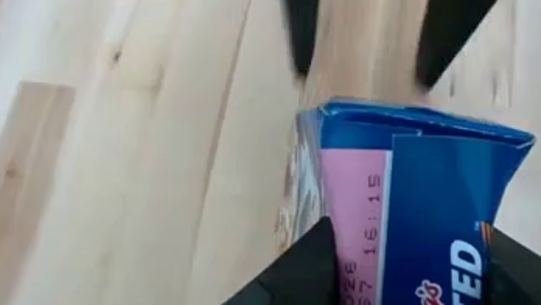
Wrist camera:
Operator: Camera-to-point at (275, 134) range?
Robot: Looks like 31.0 cm.
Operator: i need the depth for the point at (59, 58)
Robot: Its depth is about 34.4 cm.
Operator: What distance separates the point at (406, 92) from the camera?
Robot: That's 30.7 cm.
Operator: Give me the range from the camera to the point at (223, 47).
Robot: It's about 33.1 cm away.
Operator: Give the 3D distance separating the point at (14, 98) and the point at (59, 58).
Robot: Approximately 3.7 cm.
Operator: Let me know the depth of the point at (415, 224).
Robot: About 8.4 cm.
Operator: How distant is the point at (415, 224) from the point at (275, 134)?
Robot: I get 22.9 cm.
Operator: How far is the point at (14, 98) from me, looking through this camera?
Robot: The depth is 34.0 cm.
